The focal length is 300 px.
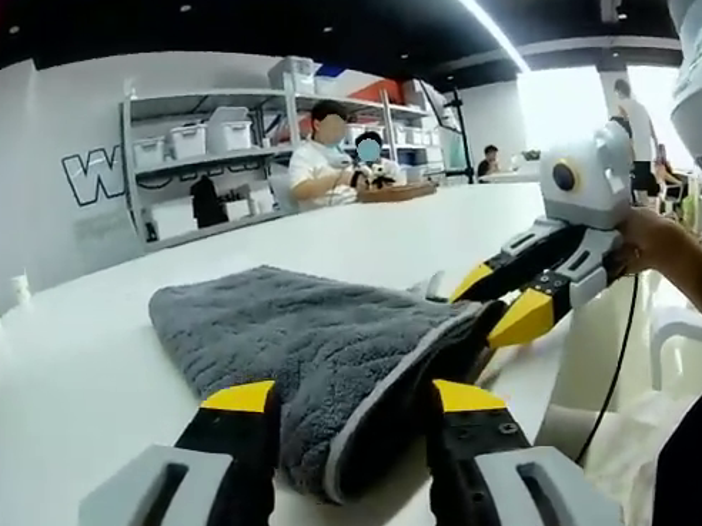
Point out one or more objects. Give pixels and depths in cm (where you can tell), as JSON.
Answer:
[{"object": "white table", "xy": [59, 381]}, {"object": "grey plush folded towel", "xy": [293, 347], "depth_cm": 16.0}]

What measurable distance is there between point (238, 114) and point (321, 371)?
258.7 centimetres

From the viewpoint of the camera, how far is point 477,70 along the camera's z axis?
4.29 m

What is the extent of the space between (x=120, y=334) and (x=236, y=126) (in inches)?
89.96

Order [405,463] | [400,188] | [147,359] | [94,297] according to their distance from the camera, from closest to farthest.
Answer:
[405,463] → [147,359] → [94,297] → [400,188]

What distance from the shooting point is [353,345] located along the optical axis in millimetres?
138

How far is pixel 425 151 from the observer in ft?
14.73

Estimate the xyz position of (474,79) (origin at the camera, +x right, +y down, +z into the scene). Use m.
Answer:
(2.254, -3.315, 4.412)

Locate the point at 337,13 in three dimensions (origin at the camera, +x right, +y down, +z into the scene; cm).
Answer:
(-13.7, -256.9, 233.2)

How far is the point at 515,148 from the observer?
15.008 feet

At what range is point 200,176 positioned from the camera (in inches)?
101.45

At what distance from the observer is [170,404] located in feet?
0.57

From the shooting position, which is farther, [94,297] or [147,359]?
[94,297]

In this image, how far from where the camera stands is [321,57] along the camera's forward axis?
127.55 inches

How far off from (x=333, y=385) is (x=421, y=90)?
5.32 m

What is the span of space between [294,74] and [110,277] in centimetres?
269.0

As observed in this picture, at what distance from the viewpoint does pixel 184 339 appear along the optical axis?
212mm

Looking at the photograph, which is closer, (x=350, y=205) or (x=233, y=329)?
(x=233, y=329)
